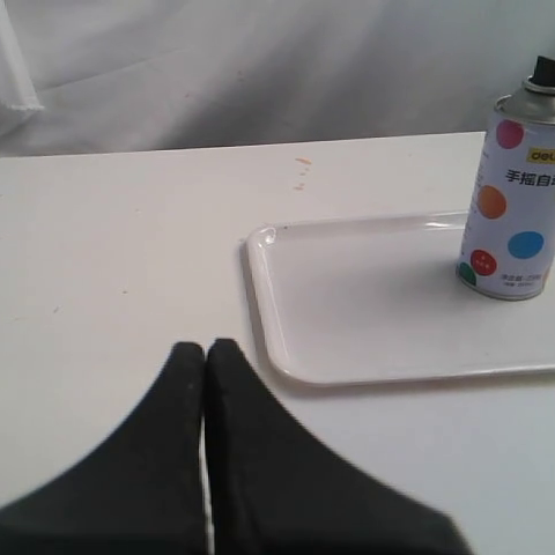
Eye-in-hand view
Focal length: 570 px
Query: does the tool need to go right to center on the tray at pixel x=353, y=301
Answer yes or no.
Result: yes
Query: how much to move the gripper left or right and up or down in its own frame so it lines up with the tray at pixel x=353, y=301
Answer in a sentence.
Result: Go 0.114 m to the right and 0.113 m down.
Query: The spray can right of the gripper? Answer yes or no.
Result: yes
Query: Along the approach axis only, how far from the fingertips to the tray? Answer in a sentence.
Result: That'd be 0.287 m.
